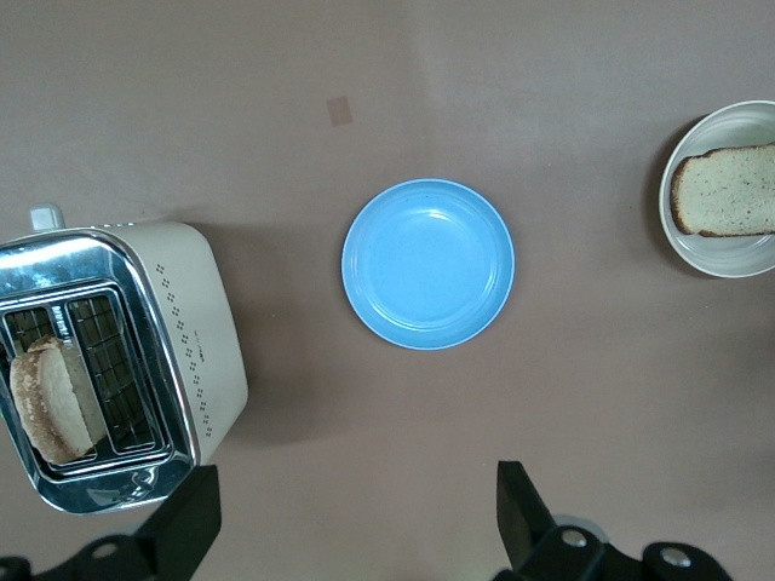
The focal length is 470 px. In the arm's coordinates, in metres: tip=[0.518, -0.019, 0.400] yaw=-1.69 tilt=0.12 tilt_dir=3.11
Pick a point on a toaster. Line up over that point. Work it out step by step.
Toaster: pixel (130, 293)
Spot straight below the gripper: (379, 279)
Error right in the image ≈ -0.200 m
Error up in the image ≈ 0.021 m (as if seen from straight overhead; perspective puts the point's pixel below the landing spot)
Image right, in the arm's axes = (cos(yaw), sin(yaw)) = (cos(-1.69), sin(-1.69)) = (-0.119, -0.993)
Image up, in the arm's axes = (-sin(yaw), cos(yaw)) = (0.993, -0.119)
Move = error right × image right + error up × image up = -0.200 × (-0.119, -0.993) + 0.021 × (0.993, -0.119) = (0.045, 0.196) m
Goal = tip + move = (0.518, -0.019) + (0.045, 0.196) = (0.563, 0.177) m
Distance to move = √(0.045² + 0.196²) = 0.201 m
Already lined up (within 0.02 m)? 0.201 ≥ 0.02, so no
